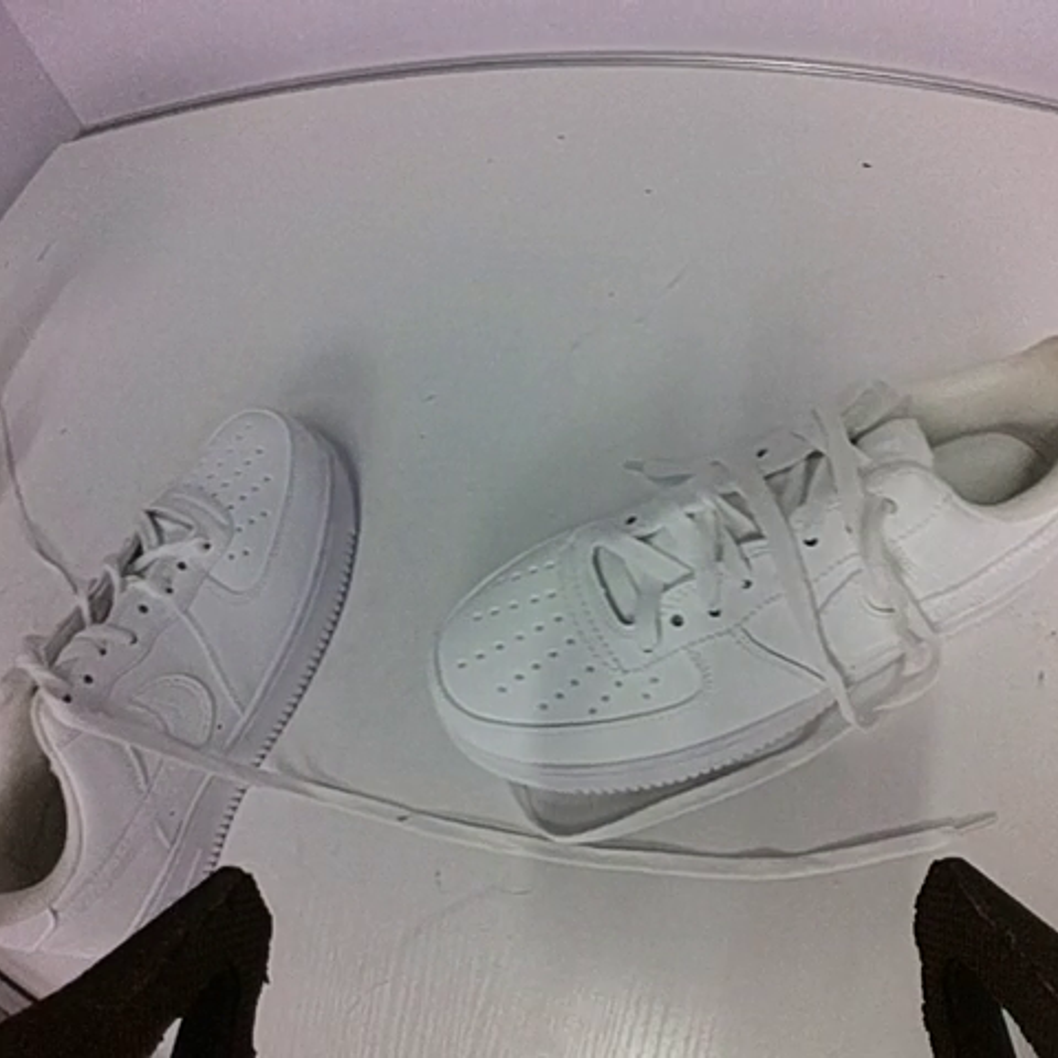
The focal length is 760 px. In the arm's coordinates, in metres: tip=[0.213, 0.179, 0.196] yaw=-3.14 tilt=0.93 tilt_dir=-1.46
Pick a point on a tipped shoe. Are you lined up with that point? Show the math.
Tipped shoe: at (721, 616)
Spot straight below the gripper: (671, 888)
Offset right in the picture ≈ 0.023 m
Offset up in the picture ≈ 0.088 m
Picture right, in the arm's axes = (cos(yaw), sin(yaw)) = (cos(-3.14), sin(-3.14)) = (-1.000, -0.002)
Picture up, in the arm's axes = (-sin(yaw), cos(yaw)) = (0.002, -1.000)
Move = offset right × picture right + offset up × picture up = 0.023 × (-1.000, -0.002) + 0.088 × (0.002, -1.000) = (-0.023, -0.088) m
Target = tip + move = (0.213, 0.179) + (-0.023, -0.088) = (0.190, 0.091) m
Length of the move = √((-0.023)² + (-0.088)²) = 0.091 m
Lined up (within 0.02 m)? 0.091 ≥ 0.02, so no
